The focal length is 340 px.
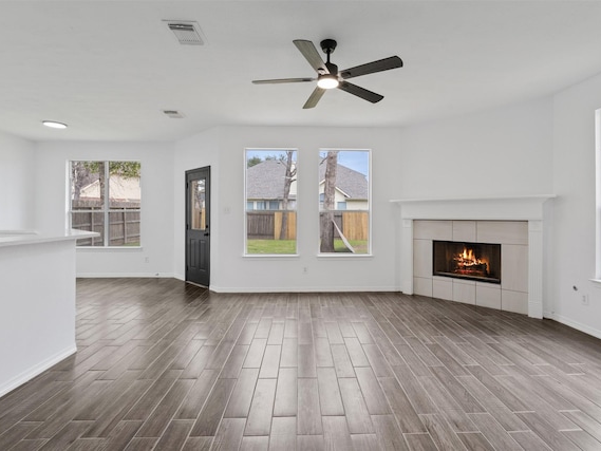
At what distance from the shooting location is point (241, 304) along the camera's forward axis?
4.81 metres

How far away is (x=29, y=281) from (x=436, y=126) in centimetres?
530

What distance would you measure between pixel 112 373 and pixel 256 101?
132 inches

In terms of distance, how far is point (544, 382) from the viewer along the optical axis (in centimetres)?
248

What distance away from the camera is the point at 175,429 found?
6.55 ft

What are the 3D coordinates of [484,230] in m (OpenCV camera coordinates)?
(2.59, 0.08, 4.66)

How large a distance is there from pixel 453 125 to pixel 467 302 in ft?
8.66

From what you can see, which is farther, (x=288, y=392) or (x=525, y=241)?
(x=525, y=241)

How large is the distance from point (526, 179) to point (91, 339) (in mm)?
5453

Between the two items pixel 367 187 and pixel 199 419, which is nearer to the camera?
pixel 199 419

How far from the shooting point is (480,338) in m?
3.40

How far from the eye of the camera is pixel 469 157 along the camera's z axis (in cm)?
487

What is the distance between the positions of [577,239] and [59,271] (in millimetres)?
5302

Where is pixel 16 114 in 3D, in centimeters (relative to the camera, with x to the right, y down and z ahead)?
(-418, -163, 506)

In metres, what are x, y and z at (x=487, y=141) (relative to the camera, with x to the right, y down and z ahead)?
(2.65, -1.19, 4.68)

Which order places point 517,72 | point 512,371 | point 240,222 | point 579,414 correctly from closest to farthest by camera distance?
1. point 579,414
2. point 512,371
3. point 517,72
4. point 240,222

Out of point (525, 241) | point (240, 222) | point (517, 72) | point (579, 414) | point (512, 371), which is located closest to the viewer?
point (579, 414)

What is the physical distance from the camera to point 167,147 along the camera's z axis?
6.88 metres

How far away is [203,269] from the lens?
6073 mm

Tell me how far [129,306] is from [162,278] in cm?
215

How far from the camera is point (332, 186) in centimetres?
577

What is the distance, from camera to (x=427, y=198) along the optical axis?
5.19 metres

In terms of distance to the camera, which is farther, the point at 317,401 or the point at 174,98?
the point at 174,98
